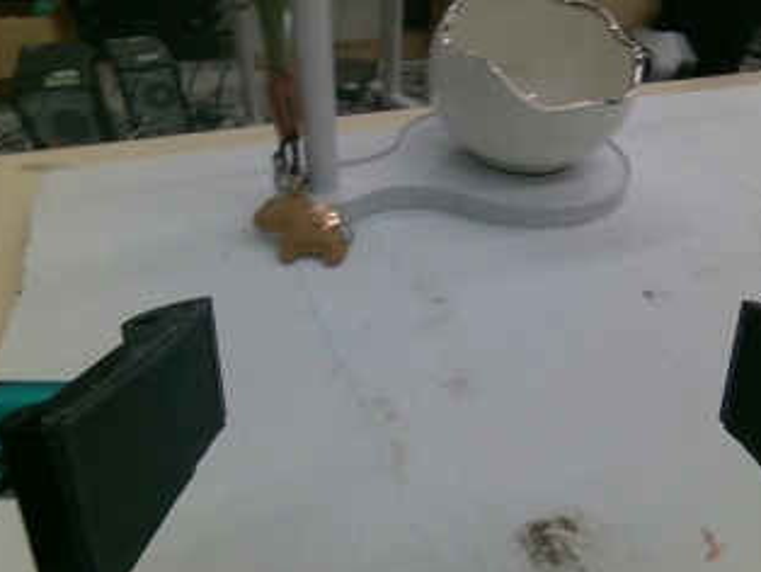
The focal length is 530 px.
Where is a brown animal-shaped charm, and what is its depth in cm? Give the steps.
Pixel: (304, 224)
Edge pixels: (280, 250), (331, 210)
Span in pixels = √((331 − 280)² + (250 − 210)²) = 65 px
Real span ≈ 3.7 cm
Distance from the camera = focal length × real span ÷ span in pixels = 530 × 3.7 ÷ 65 = 30.2 cm
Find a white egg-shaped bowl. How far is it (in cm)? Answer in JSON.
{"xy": [534, 66], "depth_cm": 38.6}
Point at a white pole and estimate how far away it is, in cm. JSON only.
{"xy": [318, 30], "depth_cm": 26.3}
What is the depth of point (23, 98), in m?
1.202
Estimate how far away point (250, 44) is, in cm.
167.1
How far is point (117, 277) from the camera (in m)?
0.270
